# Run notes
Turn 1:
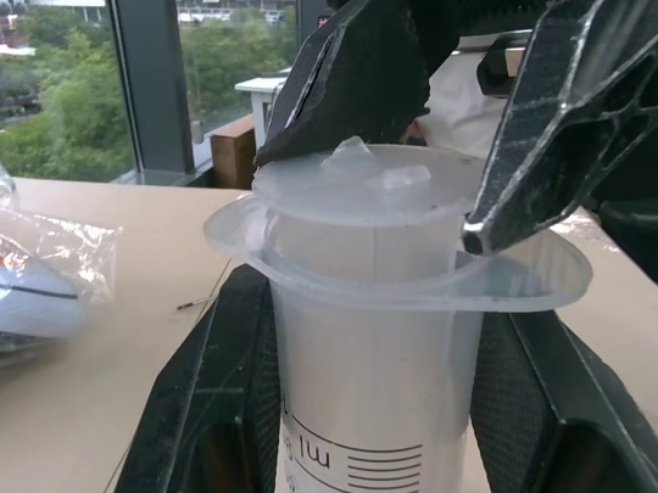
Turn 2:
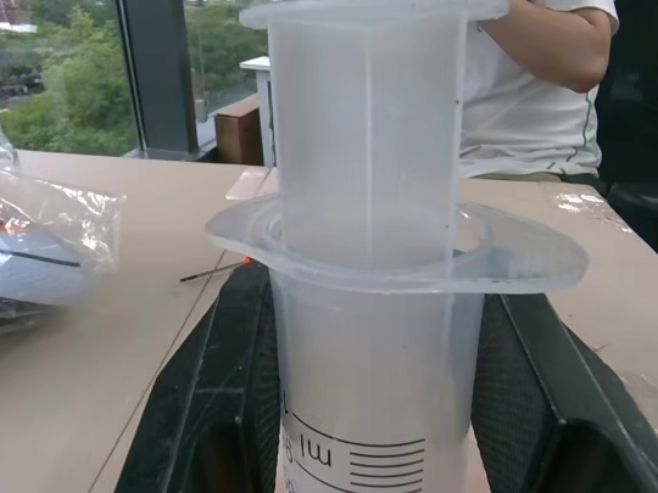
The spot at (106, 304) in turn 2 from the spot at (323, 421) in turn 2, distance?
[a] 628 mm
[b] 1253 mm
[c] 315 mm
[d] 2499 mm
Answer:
[c] 315 mm
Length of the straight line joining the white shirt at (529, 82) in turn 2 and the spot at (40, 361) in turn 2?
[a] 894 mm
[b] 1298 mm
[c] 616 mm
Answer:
[a] 894 mm
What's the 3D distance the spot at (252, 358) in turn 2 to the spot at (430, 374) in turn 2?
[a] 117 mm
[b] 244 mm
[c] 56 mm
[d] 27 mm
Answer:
[d] 27 mm
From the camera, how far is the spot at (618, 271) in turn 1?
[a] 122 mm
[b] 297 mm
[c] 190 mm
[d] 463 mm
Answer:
[d] 463 mm
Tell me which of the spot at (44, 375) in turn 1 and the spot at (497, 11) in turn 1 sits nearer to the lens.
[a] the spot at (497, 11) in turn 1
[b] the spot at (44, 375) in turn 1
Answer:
[a] the spot at (497, 11) in turn 1
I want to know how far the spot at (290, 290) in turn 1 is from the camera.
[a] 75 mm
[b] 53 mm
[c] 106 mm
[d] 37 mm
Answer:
[a] 75 mm
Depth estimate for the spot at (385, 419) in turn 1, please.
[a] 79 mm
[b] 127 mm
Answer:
[a] 79 mm
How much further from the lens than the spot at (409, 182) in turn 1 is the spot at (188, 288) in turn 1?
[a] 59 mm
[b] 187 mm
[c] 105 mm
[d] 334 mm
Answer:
[d] 334 mm
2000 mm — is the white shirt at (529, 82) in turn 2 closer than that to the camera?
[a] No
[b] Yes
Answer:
[b] Yes
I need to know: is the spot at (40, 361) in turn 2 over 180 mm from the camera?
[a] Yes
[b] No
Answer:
[a] Yes
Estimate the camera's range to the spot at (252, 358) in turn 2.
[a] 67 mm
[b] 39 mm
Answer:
[a] 67 mm
